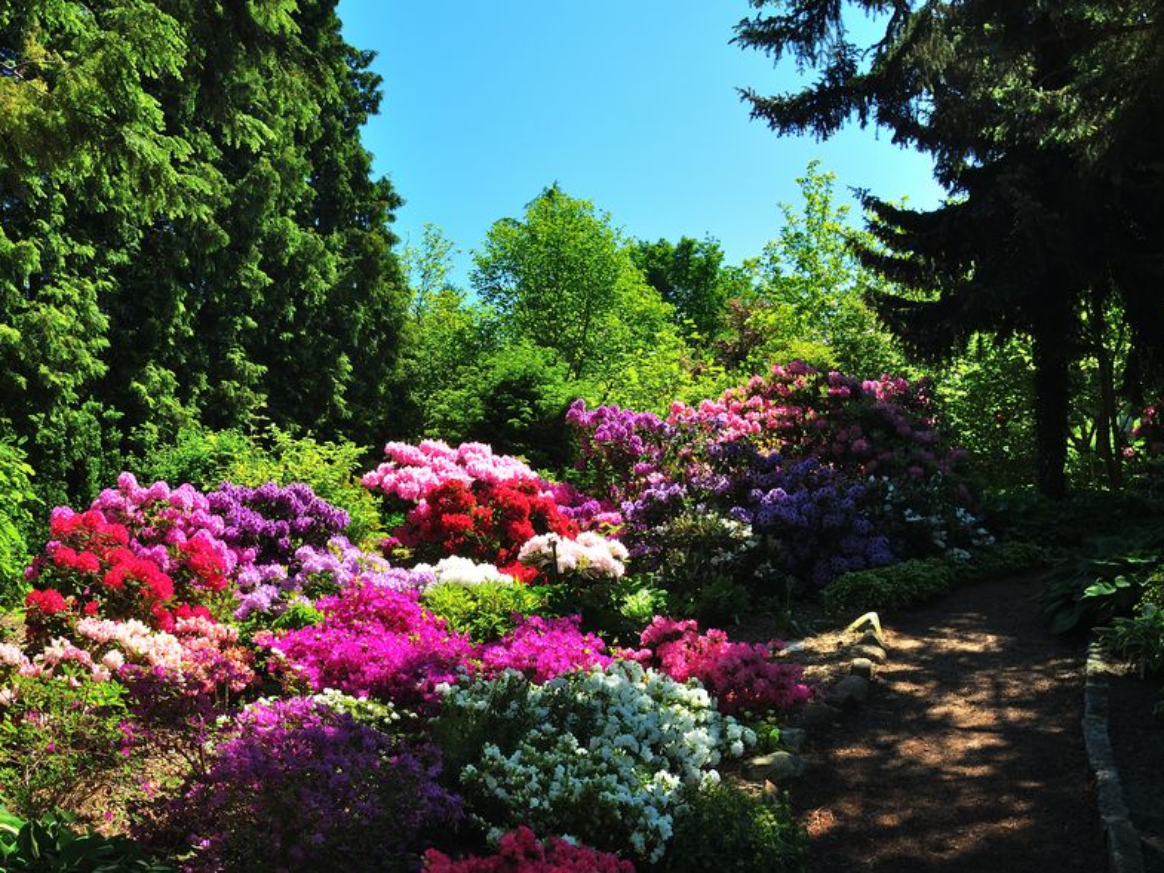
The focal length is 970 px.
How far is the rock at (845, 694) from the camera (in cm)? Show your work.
Edge pixels: (826, 703), (869, 680)
Real size: about 31.1 cm
Size in pixels = sqrt((869 - 826)^2 + (703 - 680)^2) = 49 px
Depth = focal length * real size / size in pixels = 970 * 31.1 / 49 = 615.7 cm
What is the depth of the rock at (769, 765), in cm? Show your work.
Edge pixels: (745, 775), (802, 759)
Real size: about 31.8 cm
Size in pixels = sqrt((802 - 745)^2 + (775 - 759)^2) = 59 px
Depth = focal length * real size / size in pixels = 970 * 31.8 / 59 = 522.8 cm
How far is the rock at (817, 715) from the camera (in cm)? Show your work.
Edge pixels: (790, 724), (839, 713)
Real size: about 31.2 cm
Size in pixels = sqrt((839 - 790)^2 + (724 - 713)^2) = 50 px
Depth = focal length * real size / size in pixels = 970 * 31.2 / 50 = 605.3 cm
